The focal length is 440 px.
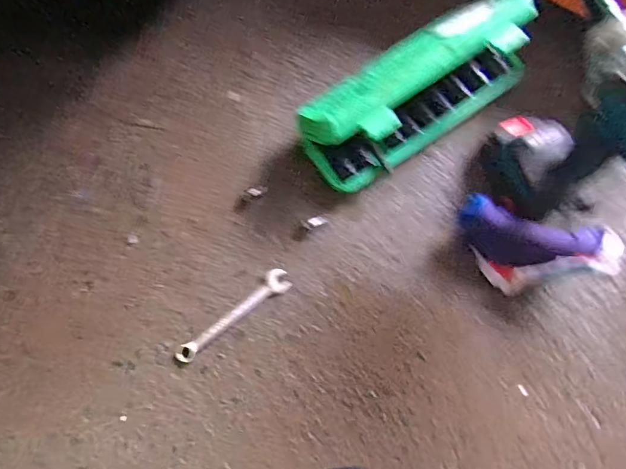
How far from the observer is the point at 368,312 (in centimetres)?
50.8

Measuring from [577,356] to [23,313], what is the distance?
2.077ft

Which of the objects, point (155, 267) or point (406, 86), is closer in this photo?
point (406, 86)

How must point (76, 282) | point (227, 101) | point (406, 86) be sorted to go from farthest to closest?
point (227, 101) → point (76, 282) → point (406, 86)

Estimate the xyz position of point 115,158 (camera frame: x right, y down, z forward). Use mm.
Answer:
(-247, -96, 541)

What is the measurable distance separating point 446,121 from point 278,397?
0.38 metres

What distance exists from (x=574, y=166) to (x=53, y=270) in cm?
58.6

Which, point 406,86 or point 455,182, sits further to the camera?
point 455,182

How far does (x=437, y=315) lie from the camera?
507 mm

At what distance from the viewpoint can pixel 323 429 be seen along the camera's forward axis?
18.87 inches

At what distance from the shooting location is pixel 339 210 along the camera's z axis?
52.9 cm

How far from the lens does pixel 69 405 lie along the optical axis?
480 millimetres

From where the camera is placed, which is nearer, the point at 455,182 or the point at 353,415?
the point at 353,415

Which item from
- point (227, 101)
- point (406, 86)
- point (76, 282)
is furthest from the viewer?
point (227, 101)

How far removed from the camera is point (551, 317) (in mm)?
509

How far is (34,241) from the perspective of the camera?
51.5 centimetres

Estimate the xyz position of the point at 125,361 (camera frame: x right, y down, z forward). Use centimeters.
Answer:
(-21.1, 14.3, 49.1)

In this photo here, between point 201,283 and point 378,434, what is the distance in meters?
0.26

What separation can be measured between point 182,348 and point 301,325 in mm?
136

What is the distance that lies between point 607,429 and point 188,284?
48.8cm

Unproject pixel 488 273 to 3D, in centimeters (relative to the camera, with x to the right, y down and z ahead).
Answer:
(20.1, 4.4, 50.8)

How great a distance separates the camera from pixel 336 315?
19.92 inches

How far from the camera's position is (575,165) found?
0.45m
